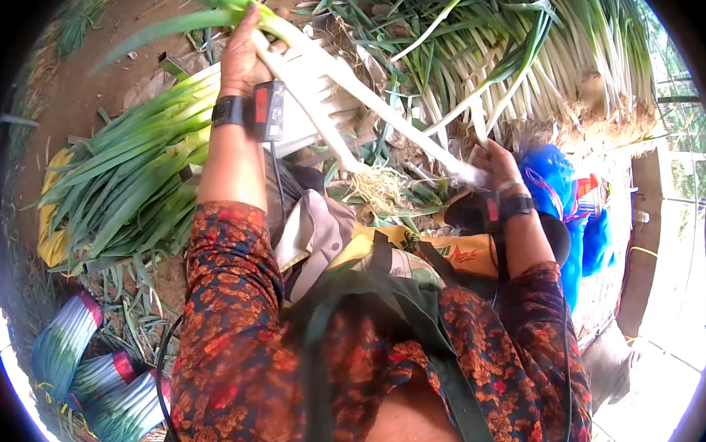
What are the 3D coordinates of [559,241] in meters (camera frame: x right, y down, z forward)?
(0.385, 0.033, 0.333)

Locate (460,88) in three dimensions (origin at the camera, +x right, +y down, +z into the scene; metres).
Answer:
(0.372, -0.467, 0.705)

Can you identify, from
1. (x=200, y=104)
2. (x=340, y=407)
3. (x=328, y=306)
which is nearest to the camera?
(x=340, y=407)

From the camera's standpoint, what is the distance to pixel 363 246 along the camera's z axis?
15.52 inches

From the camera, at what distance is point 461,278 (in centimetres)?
39.1

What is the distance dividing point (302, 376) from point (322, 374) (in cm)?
1.6

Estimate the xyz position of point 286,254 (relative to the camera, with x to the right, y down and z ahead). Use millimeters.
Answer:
(-94, 46, 335)

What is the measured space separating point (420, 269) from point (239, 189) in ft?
0.930

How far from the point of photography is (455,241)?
509 millimetres

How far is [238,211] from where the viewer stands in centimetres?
24.7

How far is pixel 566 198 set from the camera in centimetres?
57.4

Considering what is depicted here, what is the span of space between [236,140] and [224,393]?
245 millimetres

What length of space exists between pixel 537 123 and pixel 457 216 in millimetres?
442

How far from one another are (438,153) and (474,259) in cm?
20.7

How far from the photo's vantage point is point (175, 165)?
0.355m

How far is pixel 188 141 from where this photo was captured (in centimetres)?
36.0

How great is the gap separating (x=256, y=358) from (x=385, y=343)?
0.120 meters

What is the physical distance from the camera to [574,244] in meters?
0.576

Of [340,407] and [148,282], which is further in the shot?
[148,282]

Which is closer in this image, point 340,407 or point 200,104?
point 340,407

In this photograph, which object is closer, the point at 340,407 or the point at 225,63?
the point at 340,407

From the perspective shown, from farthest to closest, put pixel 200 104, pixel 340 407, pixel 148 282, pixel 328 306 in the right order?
pixel 148 282 → pixel 200 104 → pixel 328 306 → pixel 340 407

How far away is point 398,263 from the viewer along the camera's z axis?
384 millimetres
